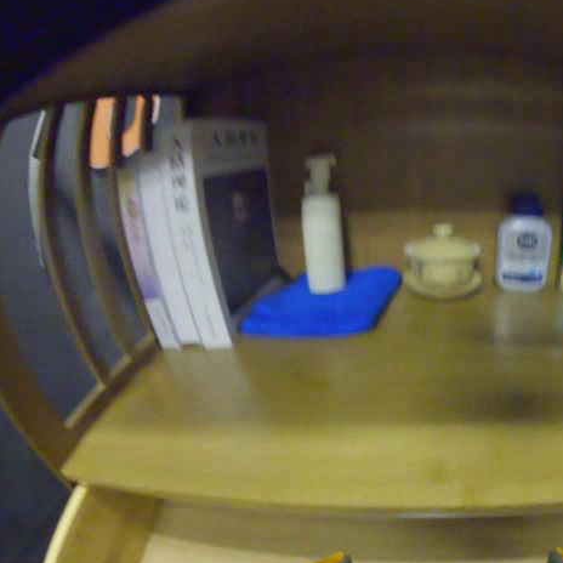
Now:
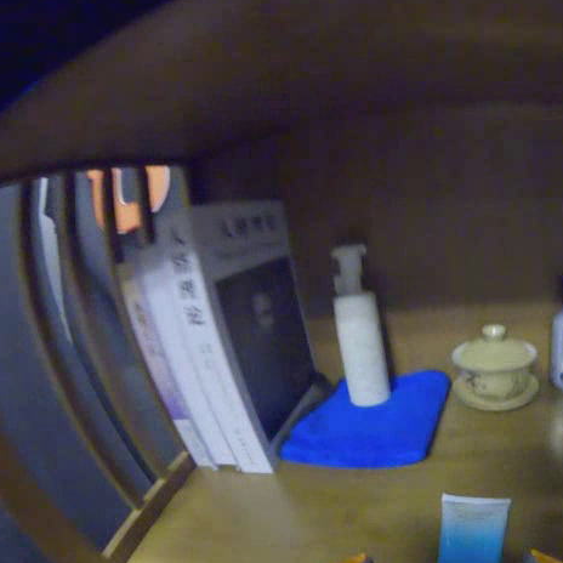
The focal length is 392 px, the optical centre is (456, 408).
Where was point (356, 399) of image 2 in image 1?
[314, 287]
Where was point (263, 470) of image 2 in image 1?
[224, 344]
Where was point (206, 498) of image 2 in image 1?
[167, 374]
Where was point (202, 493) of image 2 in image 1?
[163, 370]
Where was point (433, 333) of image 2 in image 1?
[389, 232]
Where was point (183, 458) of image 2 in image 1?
[150, 339]
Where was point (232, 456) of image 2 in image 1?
[197, 334]
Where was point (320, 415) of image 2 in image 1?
[280, 298]
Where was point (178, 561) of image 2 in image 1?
[135, 426]
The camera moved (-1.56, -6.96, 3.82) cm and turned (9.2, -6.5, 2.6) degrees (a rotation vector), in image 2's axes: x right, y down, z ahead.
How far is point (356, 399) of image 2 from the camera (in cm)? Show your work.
Match in image 1: (314, 287)
Lens distortion: too large to triangulate
Depth: about 40.8 cm
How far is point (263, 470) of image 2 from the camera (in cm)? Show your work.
Match in image 1: (224, 344)
Lens distortion: too large to triangulate
Depth: about 32.8 cm
